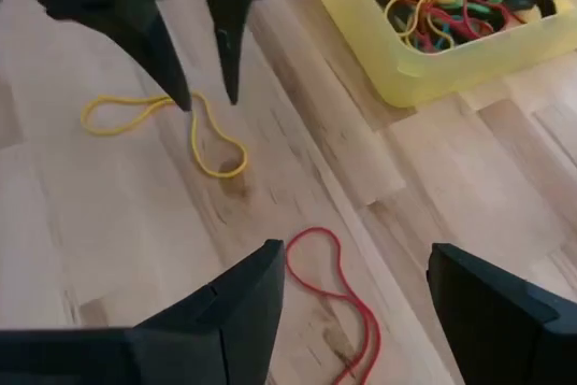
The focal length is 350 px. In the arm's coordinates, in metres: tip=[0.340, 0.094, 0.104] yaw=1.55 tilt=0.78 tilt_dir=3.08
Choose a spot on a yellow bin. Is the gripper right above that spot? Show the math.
Yellow bin: at (413, 76)
Spot straight below the gripper: (337, 297)
Gap right in the picture ≈ 0.048 m
Gap up in the picture ≈ 0.136 m
Picture right, in the arm's axes = (cos(yaw), sin(yaw)) = (cos(1.55), sin(1.55)) = (0.021, 1.000)
Picture up, in the arm's axes = (-sin(yaw), cos(yaw)) = (-1.000, 0.021)
Move = gap right × picture right + gap up × picture up = 0.048 × (0.021, 1.000) + 0.136 × (-1.000, 0.021) = (-0.135, 0.051) m
New position = tip + move = (0.340, 0.094) + (-0.135, 0.051) = (0.205, 0.145) m
Distance to move = √((-0.135)² + 0.051²) = 0.144 m
Lined up (within 0.02 m)? 0.144 ≥ 0.02, so no
